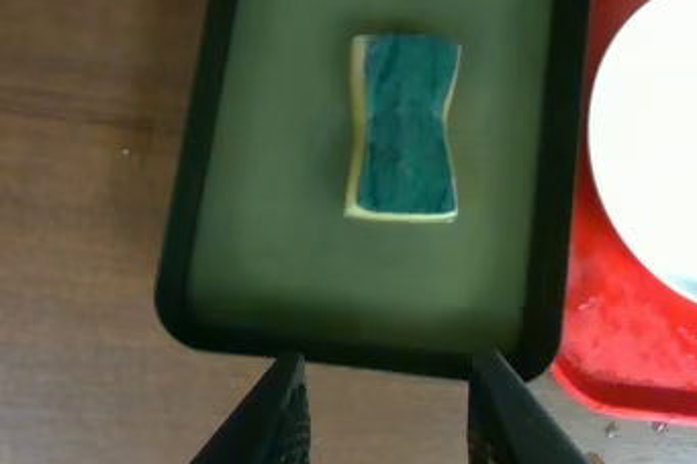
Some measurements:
the sponge at (403, 62) physical width = 45 millimeters.
true length of the sponge at (403, 62) = 91 millimeters.
estimated depth of the sponge at (403, 62) = 330 millimeters.
